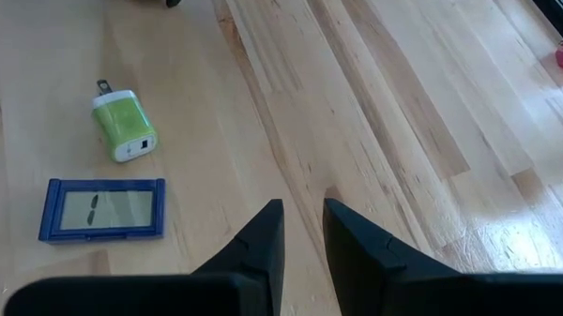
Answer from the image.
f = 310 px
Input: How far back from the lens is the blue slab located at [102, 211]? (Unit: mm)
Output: 174 millimetres from the camera.
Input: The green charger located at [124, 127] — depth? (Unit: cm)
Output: Depth: 18.1 centimetres.
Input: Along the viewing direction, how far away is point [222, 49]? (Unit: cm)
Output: Roughly 26.2 centimetres from the viewpoint.
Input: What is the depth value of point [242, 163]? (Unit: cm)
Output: Its depth is about 22.5 centimetres.
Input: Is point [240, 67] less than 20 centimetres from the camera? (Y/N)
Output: N
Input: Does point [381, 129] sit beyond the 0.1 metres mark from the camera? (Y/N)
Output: Y
